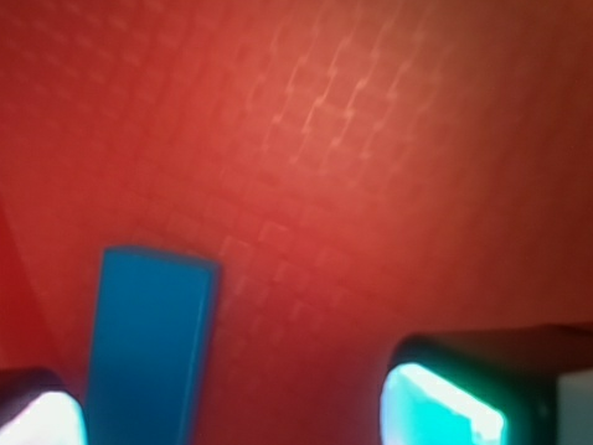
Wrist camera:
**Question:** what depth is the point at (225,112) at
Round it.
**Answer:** Estimated at 11 cm.

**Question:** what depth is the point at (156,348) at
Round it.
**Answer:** Estimated at 10 cm.

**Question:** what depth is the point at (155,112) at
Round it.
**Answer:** Estimated at 11 cm.

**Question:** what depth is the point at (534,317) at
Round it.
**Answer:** Estimated at 11 cm.

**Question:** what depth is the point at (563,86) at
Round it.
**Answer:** Estimated at 11 cm.

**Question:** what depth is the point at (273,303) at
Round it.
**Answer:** Estimated at 11 cm.

